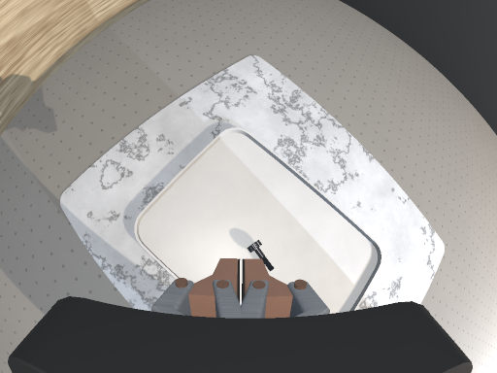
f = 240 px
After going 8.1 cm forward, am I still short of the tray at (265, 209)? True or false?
True
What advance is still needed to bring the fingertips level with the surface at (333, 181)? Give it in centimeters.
18.0 cm
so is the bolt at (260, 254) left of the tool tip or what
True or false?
False
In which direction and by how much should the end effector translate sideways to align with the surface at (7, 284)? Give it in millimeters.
298 mm to the left
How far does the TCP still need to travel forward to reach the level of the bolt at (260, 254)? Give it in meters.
0.114 m
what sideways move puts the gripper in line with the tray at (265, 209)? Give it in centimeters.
2.5 cm to the right
